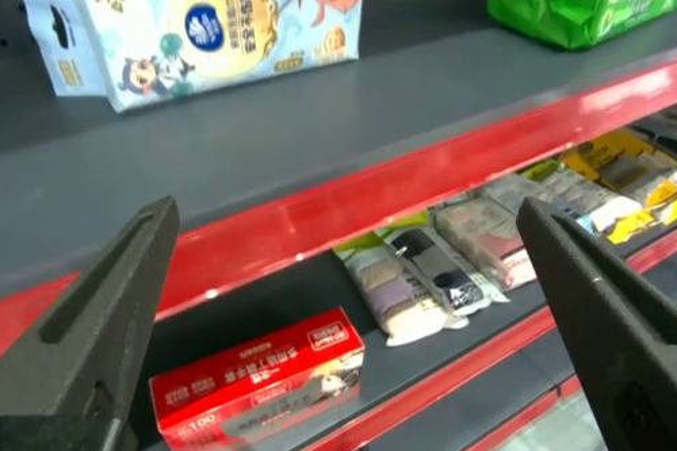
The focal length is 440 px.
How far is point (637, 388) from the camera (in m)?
0.080
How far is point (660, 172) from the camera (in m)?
0.867
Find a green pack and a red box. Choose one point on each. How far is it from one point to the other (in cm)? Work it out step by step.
Green pack: pixel (572, 12), depth ≈ 39.1 cm
Red box: pixel (271, 382), depth ≈ 50.1 cm
Difference across the image ≈ 46.1 cm
Depth difference = 50.1 - 39.1 = 11.0 cm
Straight-line distance = √(difference across the image² + depth difference²) = √(46.1² + 11.0²) = 47.4 cm
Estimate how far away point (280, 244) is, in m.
0.264
